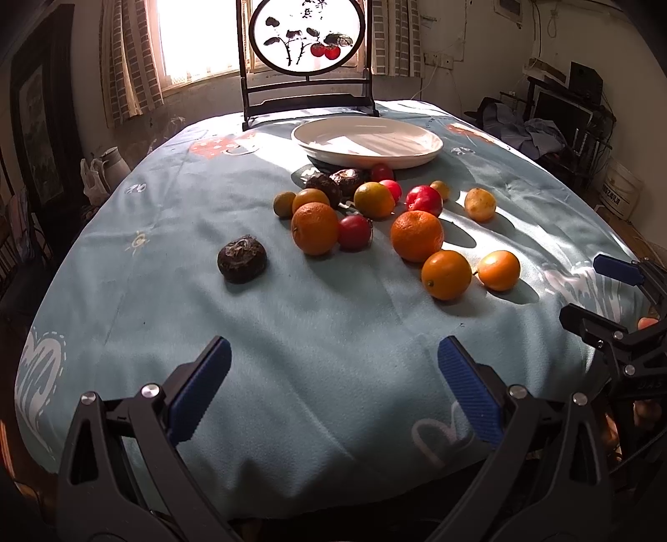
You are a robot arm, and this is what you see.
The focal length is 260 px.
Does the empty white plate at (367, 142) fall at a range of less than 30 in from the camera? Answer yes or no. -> Yes.
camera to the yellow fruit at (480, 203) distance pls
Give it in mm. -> 245 mm.
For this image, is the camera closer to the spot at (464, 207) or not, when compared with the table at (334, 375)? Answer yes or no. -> No.
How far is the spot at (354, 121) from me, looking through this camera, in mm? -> 477 mm.
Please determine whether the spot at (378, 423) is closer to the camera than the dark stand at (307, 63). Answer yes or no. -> Yes.
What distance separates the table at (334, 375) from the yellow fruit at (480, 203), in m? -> 0.237 m.
